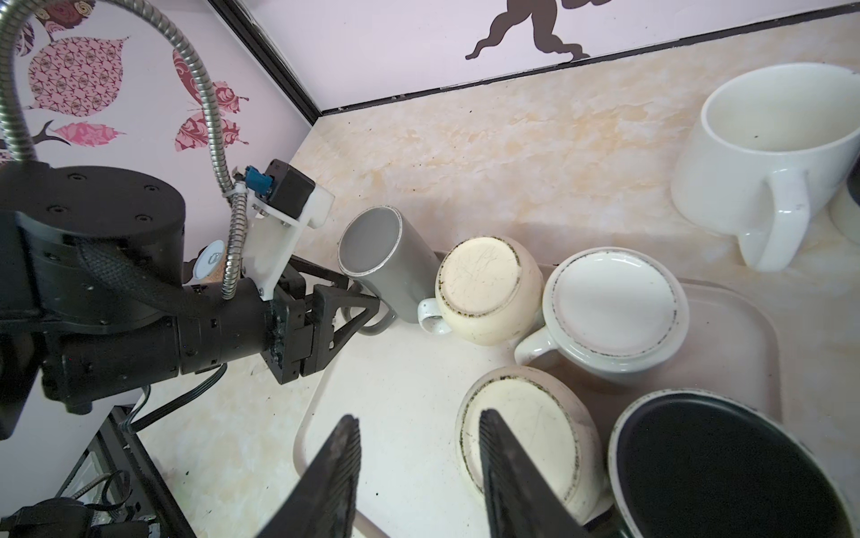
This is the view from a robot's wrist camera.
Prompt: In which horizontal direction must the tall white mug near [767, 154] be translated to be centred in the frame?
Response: left

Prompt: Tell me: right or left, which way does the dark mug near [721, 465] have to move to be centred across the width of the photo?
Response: left

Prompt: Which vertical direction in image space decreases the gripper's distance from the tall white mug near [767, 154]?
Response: up

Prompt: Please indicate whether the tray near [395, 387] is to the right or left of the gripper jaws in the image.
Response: left

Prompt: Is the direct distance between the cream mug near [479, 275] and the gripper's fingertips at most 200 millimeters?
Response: yes

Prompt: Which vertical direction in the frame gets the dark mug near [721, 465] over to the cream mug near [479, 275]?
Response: up

